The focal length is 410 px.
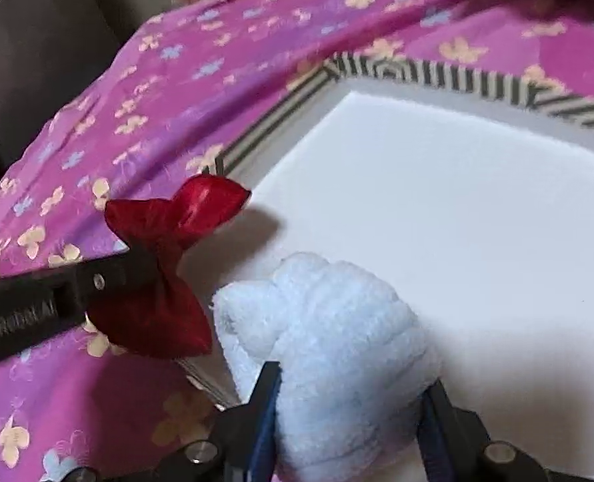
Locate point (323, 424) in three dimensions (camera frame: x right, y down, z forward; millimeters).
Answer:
(6, 45, 92)

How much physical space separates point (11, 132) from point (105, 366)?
1.137m

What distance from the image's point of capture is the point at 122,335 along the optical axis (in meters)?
0.166

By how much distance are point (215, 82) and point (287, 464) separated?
1.361ft

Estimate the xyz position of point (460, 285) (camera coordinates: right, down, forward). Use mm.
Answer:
(74, 20, 175)

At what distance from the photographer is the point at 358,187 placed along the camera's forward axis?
23.6 cm

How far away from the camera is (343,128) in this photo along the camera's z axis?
276 millimetres

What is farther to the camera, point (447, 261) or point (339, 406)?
point (447, 261)

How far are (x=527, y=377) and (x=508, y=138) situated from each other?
14.8 cm

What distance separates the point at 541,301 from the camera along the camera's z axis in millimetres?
155

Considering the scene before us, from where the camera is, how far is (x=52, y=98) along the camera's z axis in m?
1.079

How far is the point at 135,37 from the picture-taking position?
0.628 metres

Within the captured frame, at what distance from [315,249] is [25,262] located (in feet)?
0.964

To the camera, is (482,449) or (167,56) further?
(167,56)

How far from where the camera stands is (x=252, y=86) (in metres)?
0.336

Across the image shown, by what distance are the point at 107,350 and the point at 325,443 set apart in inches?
7.61

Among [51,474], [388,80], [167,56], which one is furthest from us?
[167,56]

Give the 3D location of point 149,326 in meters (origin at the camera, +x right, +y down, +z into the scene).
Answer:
(-0.066, 0.037, 0.171)

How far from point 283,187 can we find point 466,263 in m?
0.127

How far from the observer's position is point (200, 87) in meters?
0.432

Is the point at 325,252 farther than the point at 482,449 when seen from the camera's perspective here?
Yes

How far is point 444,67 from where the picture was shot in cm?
22.6

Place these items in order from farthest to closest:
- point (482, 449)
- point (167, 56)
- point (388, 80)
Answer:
point (167, 56)
point (388, 80)
point (482, 449)
